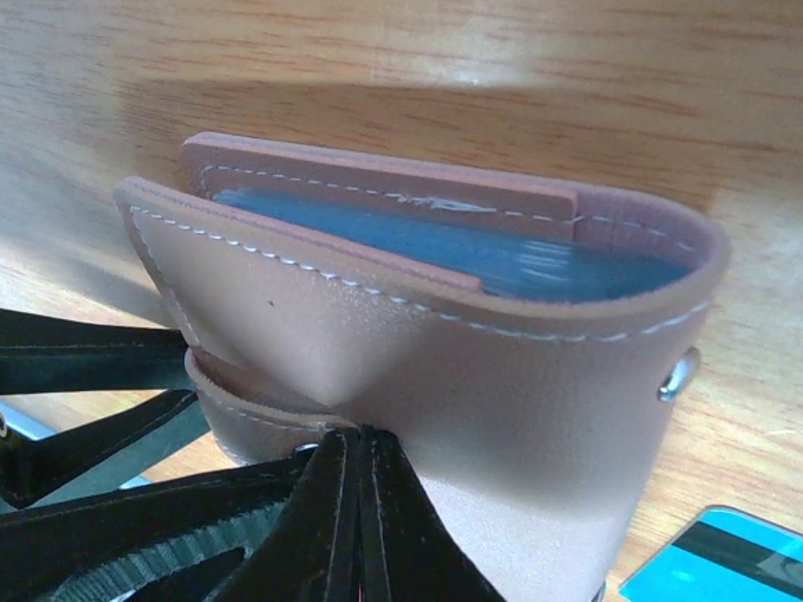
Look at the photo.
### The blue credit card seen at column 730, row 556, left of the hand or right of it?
Right.

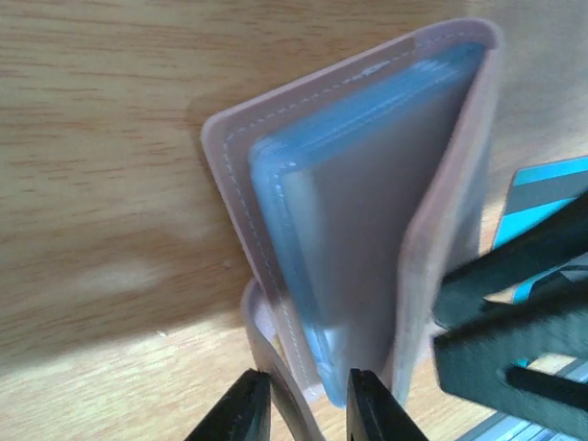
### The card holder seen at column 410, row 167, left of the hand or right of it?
Right.

